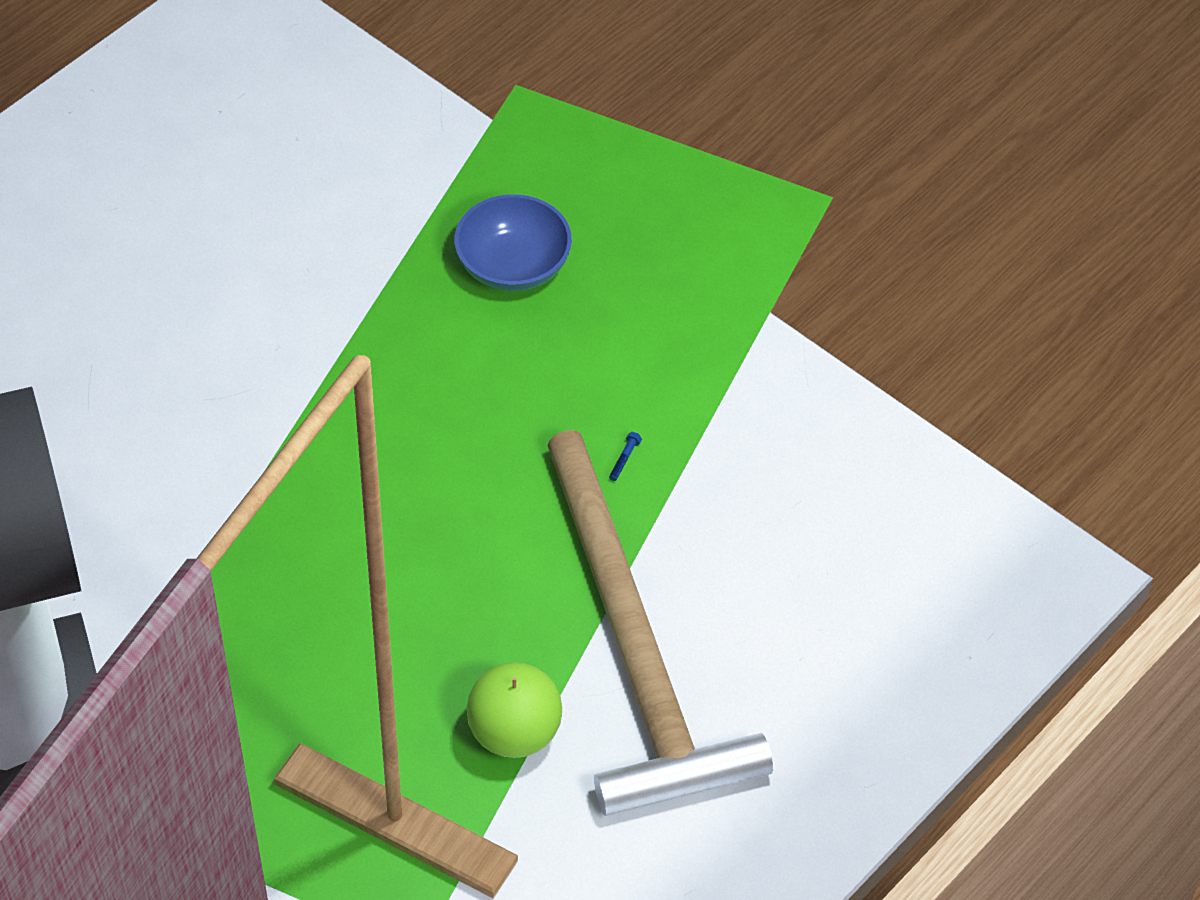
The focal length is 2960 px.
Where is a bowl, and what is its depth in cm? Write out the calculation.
Pixel: (513, 242)
Endpoints: (455, 242), (571, 242)
Apparent size = 571 - 455 = 116 px
True size: about 8.3 cm
Depth = focal length * true size / apparent size = 2960 * 8.3 / 116 = 211.8 cm
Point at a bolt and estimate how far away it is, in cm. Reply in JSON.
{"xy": [625, 454], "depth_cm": 201.3}
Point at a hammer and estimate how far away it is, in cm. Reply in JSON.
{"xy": [643, 662], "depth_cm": 189.5}
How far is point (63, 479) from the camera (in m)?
2.001
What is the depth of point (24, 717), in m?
1.659
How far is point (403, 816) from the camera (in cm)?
184.1
